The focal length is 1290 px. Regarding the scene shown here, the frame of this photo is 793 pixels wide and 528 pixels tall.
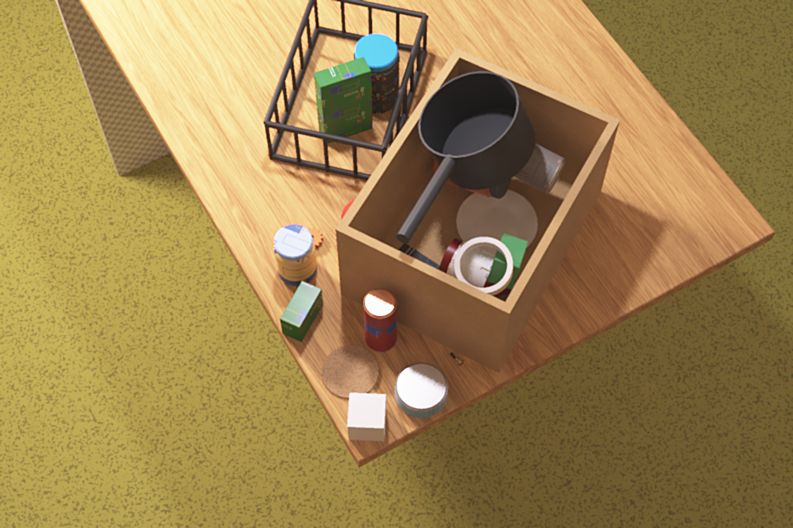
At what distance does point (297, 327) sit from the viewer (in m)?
2.089

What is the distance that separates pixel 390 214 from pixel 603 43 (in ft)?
1.895

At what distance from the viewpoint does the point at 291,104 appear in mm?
2350

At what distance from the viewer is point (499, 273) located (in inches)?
81.71

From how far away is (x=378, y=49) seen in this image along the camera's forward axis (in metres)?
2.247

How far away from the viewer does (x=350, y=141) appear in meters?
2.189

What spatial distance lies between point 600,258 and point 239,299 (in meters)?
1.269

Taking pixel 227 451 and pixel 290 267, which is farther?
pixel 227 451

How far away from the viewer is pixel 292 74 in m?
2.322

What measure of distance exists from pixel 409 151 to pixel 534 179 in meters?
0.215

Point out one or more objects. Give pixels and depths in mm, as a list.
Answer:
- cube (367, 417): 2011 mm

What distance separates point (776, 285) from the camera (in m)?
3.252

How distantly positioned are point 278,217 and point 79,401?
109.9 centimetres

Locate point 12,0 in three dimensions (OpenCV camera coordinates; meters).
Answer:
(-1.101, -0.757, 3.692)

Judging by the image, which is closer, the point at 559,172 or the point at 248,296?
the point at 559,172

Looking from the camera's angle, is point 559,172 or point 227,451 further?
point 227,451

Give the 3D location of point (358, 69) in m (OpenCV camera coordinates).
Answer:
(-0.064, -0.331, 2.188)

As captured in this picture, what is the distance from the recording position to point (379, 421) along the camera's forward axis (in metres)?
2.008
